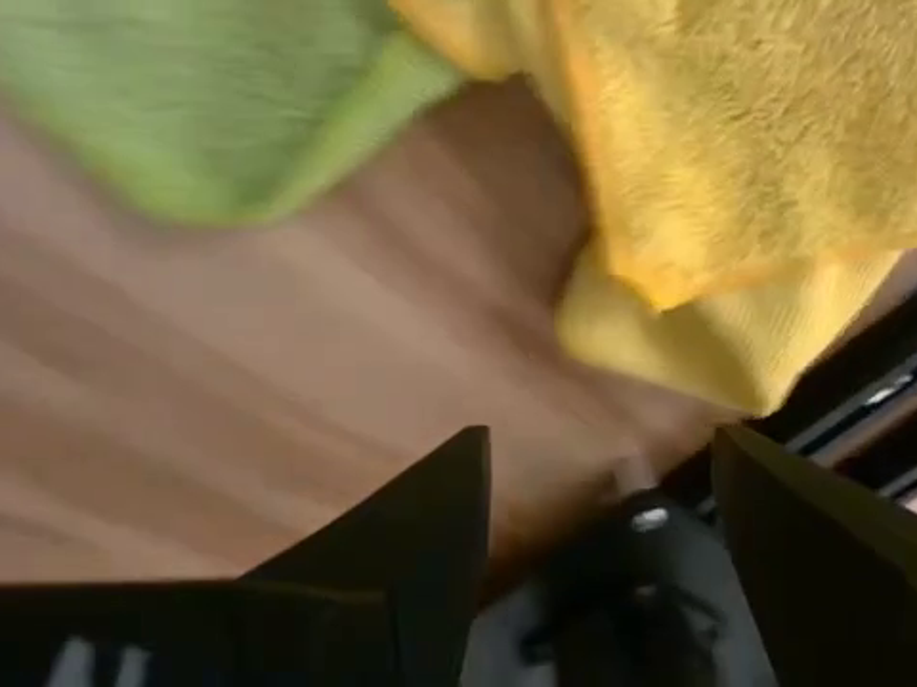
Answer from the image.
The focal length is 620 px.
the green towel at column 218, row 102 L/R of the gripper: Left.
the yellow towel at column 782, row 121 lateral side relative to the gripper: Right.
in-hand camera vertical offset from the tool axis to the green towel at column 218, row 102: 5.9 cm up.
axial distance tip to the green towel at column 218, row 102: 5.7 cm.
